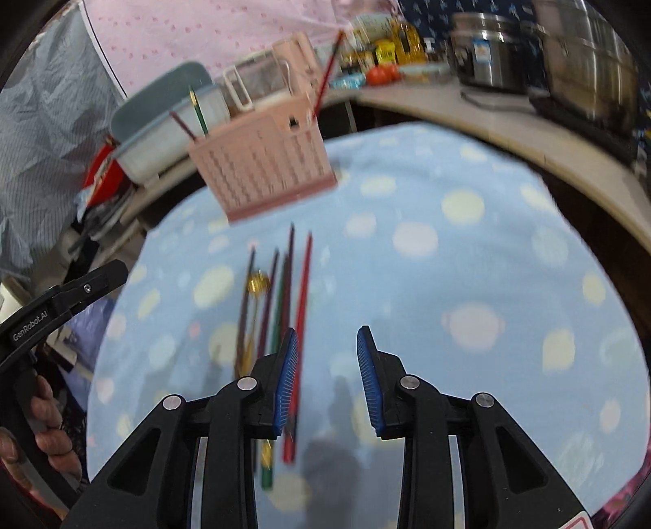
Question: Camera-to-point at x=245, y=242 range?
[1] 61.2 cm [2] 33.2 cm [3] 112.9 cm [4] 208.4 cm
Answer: 2

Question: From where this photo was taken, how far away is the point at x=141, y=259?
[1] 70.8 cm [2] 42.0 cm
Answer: 2

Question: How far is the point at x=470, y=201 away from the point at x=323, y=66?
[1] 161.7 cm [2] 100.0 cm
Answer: 2

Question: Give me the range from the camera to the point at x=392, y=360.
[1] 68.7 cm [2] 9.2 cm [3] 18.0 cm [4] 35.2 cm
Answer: 2

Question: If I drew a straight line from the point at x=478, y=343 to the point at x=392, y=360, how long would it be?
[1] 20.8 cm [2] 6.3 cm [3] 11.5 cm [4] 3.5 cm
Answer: 3

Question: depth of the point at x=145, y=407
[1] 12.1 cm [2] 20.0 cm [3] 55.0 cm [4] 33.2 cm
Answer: 2

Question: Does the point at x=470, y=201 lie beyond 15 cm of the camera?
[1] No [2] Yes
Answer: 2

